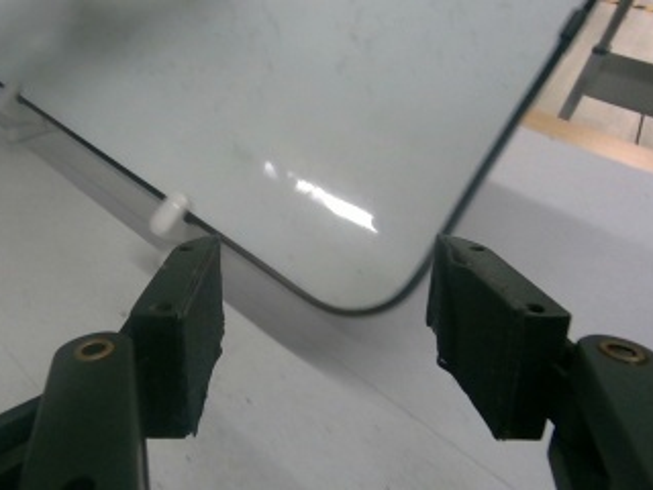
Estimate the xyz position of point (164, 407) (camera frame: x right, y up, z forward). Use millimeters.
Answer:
(-27, -27, 71)

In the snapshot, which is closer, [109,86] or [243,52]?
[243,52]

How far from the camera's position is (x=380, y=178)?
0.184 metres

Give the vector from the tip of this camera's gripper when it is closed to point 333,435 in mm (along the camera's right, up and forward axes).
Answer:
(4, -67, 59)

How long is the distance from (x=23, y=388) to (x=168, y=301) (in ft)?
0.457

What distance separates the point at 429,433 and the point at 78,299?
0.165 metres

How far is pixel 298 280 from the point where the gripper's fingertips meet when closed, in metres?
0.072

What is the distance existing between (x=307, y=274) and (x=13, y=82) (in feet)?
0.795

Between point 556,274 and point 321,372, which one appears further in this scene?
point 556,274

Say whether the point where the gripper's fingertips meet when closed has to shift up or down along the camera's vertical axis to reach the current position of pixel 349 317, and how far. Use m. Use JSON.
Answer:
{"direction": "down", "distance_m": 0.022}

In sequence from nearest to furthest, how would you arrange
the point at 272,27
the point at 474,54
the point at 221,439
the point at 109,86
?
the point at 221,439
the point at 474,54
the point at 272,27
the point at 109,86

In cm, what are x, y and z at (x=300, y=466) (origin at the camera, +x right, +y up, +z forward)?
(-1.0, -8.1, 16.1)

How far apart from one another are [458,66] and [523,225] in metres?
0.137

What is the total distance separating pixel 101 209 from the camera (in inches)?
9.68

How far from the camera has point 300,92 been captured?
8.09 inches

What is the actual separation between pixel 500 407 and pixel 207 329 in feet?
0.176

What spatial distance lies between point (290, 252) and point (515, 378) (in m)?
0.123

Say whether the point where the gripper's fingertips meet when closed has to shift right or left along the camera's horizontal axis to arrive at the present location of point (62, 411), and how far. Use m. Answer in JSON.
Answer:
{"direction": "left", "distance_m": 0.032}

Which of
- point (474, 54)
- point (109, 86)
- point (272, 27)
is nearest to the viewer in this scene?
point (474, 54)

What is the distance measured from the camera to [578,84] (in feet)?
5.071

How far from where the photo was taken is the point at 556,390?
74mm

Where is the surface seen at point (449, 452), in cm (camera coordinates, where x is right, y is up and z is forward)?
(4.7, -7.9, 17.4)

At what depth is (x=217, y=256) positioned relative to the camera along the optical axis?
0.095 m

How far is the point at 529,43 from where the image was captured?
0.595 feet

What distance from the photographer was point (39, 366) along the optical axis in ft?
0.563

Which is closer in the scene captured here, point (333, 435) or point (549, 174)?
point (333, 435)

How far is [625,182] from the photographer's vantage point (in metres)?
0.343
